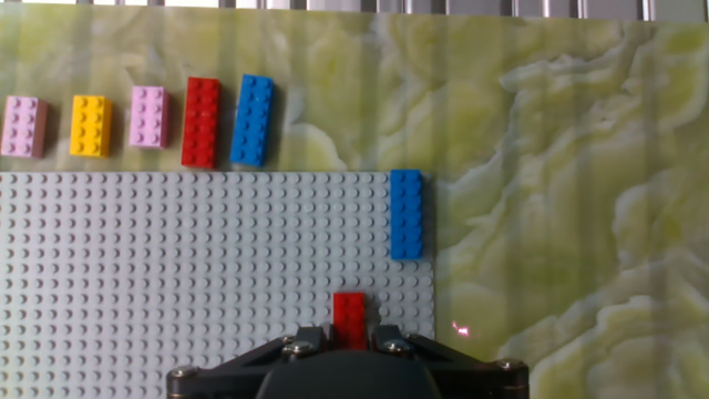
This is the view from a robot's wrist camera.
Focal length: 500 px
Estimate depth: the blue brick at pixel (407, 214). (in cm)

roughly 26.4 cm

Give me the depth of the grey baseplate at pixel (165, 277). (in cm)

roughly 26.6 cm

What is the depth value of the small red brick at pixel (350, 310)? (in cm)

roughly 25.8 cm

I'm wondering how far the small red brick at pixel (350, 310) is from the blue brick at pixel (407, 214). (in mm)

roughly 58 mm

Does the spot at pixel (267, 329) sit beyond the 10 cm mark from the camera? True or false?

true

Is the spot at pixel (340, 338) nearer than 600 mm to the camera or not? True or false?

true

